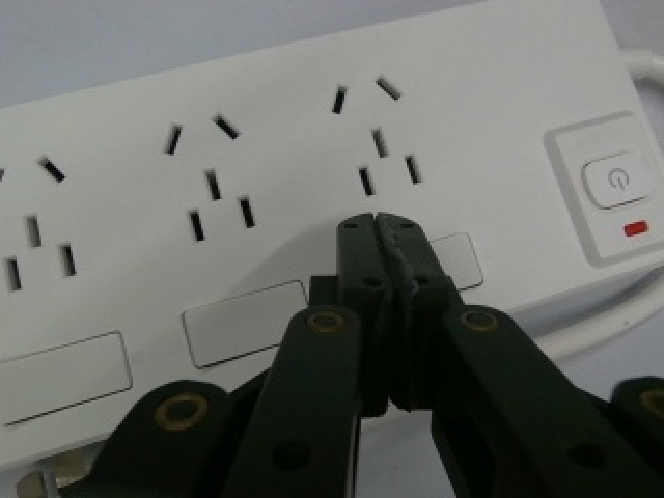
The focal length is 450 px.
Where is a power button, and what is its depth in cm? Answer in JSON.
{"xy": [615, 175], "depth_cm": 11.8}
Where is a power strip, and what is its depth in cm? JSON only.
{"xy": [129, 206], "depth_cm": 11.1}
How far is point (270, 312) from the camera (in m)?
0.108
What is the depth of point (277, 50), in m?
0.121
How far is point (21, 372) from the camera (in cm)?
10.2
